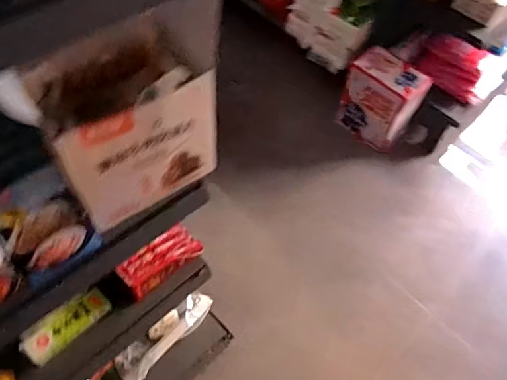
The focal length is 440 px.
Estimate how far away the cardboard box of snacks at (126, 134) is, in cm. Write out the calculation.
Endpoints: (49, 146), (214, 62)
Actual size ≈ 21.8 cm
Size in the image = √((214 − 49)² + (146 − 62)²) = 185 px
Distance from the camera = focal length × actual size ÷ size in the image = 440 × 21.8 ÷ 185 = 51.8 cm
